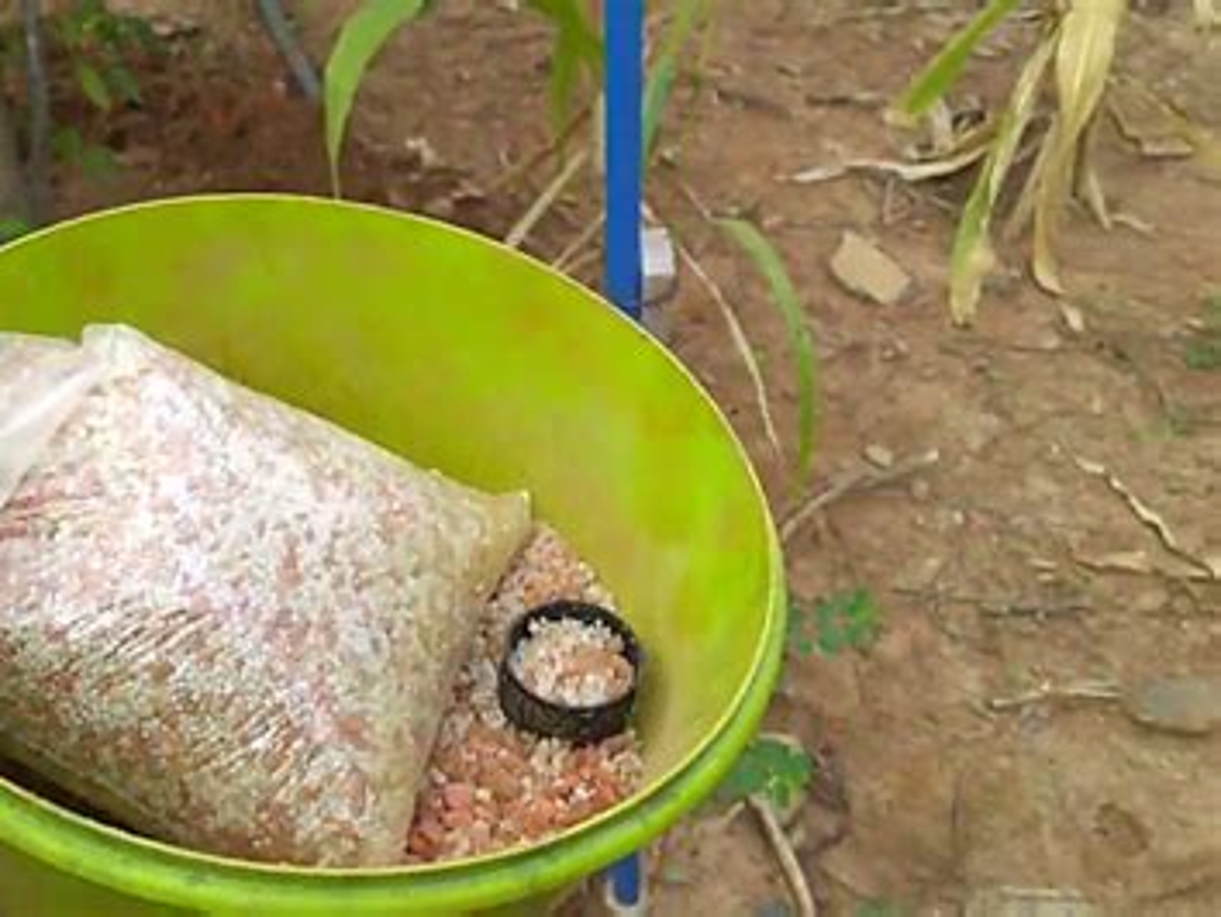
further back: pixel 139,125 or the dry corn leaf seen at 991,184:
pixel 139,125
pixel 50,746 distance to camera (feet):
6
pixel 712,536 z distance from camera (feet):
6
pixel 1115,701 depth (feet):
8
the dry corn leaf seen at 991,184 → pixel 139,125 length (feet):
3
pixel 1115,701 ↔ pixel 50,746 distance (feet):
3
